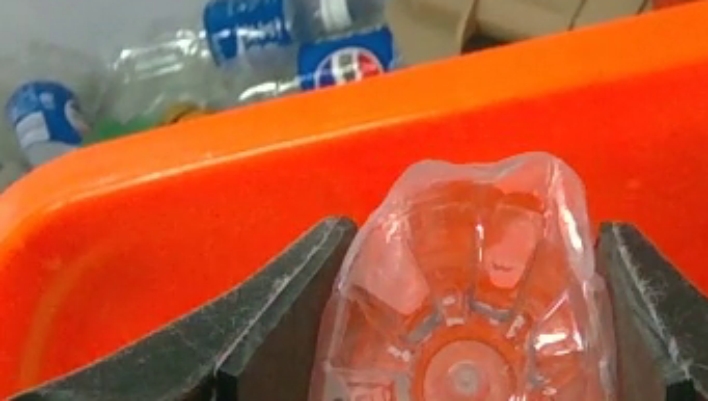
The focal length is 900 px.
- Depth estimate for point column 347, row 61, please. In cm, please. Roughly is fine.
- 68 cm
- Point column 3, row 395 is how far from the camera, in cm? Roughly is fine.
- 26 cm
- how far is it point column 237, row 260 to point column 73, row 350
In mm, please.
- 51 mm
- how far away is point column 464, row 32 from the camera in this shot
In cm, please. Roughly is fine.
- 45 cm
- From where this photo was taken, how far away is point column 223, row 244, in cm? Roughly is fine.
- 27 cm
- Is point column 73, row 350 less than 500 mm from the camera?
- yes
